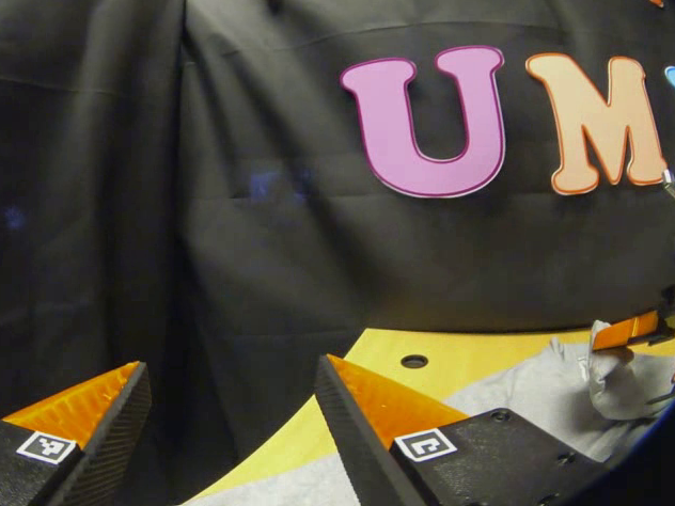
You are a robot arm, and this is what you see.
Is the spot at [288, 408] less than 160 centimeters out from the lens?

Yep

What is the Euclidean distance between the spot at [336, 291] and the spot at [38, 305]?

59 centimeters

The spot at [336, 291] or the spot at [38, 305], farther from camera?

The spot at [336, 291]

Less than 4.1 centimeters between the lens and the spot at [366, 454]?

Nope

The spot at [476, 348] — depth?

62 centimeters

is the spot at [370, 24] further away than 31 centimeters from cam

Yep

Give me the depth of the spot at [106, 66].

37 centimeters

